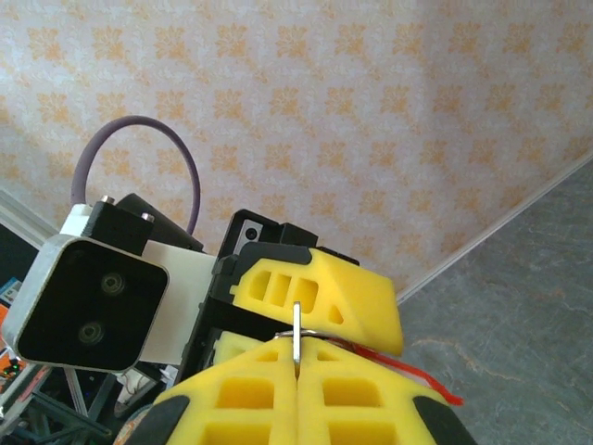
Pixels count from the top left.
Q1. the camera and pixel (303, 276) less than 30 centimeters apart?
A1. yes

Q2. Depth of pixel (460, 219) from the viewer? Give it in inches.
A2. ~28.2 inches

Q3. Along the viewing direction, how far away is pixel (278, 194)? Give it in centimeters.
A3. ~66.6 centimeters

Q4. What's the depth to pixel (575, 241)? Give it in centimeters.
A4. ~51.5 centimeters

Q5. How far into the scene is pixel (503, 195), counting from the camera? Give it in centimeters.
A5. ~70.4 centimeters

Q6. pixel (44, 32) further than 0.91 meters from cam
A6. no

